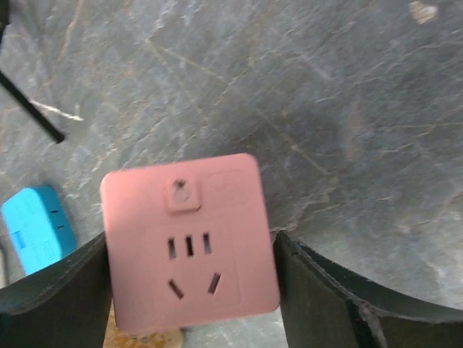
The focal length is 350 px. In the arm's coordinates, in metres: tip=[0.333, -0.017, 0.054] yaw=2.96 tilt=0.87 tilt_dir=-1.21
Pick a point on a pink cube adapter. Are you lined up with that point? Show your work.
Pink cube adapter: at (181, 205)
Where the gripper would land if it went straight down: (194, 237)
Gap right in the picture: about 0.010 m, ignoring height (the point only appears left of the landing spot because of the viewpoint)
Gap up in the picture: about 0.018 m
Picture right, in the arm's axes = (cos(yaw), sin(yaw)) = (cos(2.96), sin(2.96)) = (-0.984, 0.181)
Picture up, in the arm's axes = (-sin(yaw), cos(yaw)) = (-0.181, -0.984)
Move = gap right * picture right + gap up * picture up = 0.010 * (-0.984, 0.181) + 0.018 * (-0.181, -0.984) = (-0.013, -0.016) m
Target = tip + move = (0.333, -0.017) + (-0.013, -0.016) = (0.320, -0.033) m
Distance to move = sqrt((-0.013)^2 + (-0.016)^2) = 0.021 m
Lined up (within 0.02 m)? 0.021 >= 0.02, so no
